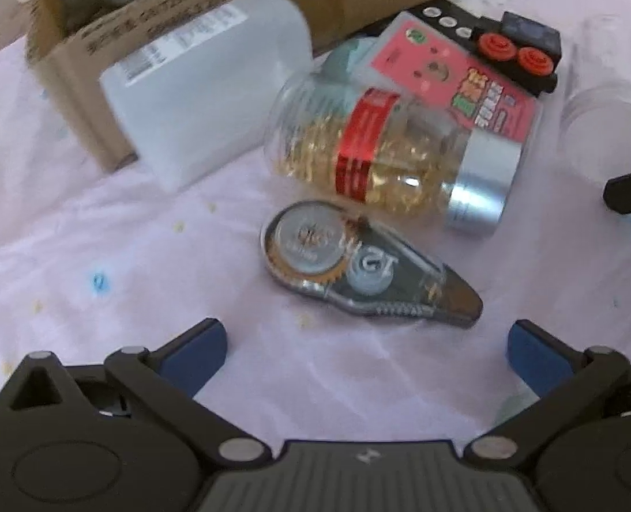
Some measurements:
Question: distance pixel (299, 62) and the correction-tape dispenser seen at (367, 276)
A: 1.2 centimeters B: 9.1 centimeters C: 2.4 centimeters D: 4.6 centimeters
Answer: B

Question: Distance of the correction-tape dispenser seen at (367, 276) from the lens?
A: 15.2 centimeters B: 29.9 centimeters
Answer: A

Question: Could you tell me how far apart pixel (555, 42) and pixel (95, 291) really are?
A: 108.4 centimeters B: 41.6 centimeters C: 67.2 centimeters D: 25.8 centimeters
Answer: D

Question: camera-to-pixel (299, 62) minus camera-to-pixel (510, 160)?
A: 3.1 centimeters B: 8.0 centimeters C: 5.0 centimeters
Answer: A

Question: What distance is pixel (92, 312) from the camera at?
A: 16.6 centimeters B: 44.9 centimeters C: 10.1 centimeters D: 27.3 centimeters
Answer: A

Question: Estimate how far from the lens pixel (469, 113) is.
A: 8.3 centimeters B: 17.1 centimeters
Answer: B

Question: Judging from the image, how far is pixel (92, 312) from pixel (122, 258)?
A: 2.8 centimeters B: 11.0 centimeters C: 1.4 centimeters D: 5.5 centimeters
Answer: A

